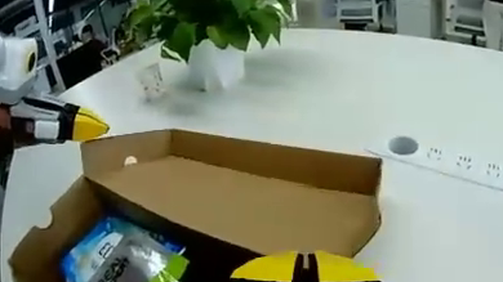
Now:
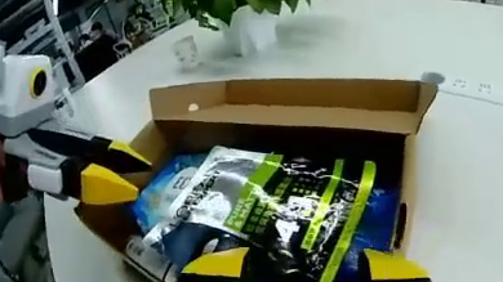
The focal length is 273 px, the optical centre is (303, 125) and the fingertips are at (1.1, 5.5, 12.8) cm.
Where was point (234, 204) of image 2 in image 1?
out of view
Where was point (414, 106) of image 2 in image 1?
[374, 187]
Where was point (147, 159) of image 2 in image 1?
[68, 223]
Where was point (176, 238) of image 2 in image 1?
out of view
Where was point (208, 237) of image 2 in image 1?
out of view
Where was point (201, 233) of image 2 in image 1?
out of view
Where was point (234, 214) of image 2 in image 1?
out of view
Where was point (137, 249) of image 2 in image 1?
out of view
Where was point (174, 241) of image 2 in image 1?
out of view
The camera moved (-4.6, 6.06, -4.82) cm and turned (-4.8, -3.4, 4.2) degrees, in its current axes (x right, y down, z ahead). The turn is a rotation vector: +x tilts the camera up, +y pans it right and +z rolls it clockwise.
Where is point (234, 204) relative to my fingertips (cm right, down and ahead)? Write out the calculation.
In image 1: out of view, so can't triangulate
Estimated depth: about 19.4 cm
Right of the camera: about -5.2 cm
Down from the camera: about 5.9 cm
From the fingertips = (right, down, depth) - fingertips = (-5.2, 5.9, 19.4) - (1.1, 5.5, 12.8) = (-6.3, 0.4, 6.6) cm
Is that point where the fingertips would close? no
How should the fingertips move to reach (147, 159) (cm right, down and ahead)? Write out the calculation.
In image 1: (68, 223)
Lens distortion: too large to triangulate
Estimated depth: about 28.9 cm
Right of the camera: about -18.8 cm
Down from the camera: about 4.0 cm
From the fingertips = (right, down, depth) - fingertips = (-18.8, 4.0, 28.9) - (1.1, 5.5, 12.8) = (-19.9, -1.5, 16.1) cm
Is that point where the fingertips would close? no
